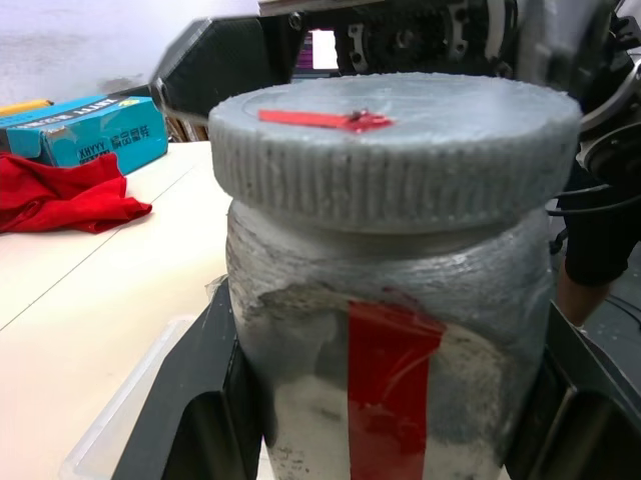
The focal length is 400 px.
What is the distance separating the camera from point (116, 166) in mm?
603

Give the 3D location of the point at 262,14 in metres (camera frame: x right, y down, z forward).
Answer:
(-0.016, -0.066, 0.113)

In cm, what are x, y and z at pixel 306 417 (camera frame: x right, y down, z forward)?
(-0.2, 2.8, 6.3)

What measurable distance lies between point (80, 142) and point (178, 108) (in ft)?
2.032

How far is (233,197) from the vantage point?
0.185 ft

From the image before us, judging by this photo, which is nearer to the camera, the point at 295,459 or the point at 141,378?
the point at 295,459

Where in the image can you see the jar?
[392,329]

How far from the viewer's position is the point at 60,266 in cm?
40.8

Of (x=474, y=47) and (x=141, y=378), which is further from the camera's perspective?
(x=141, y=378)

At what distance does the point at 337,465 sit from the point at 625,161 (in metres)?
0.301

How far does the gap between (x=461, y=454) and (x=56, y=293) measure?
0.403 metres

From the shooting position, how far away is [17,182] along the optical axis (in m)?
0.511

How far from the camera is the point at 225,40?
10.1 cm

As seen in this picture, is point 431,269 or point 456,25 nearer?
point 431,269

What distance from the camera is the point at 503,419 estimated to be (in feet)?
0.201

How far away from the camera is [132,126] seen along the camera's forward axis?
2.289 feet

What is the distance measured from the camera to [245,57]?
107mm

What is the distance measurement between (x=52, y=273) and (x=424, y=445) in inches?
17.40
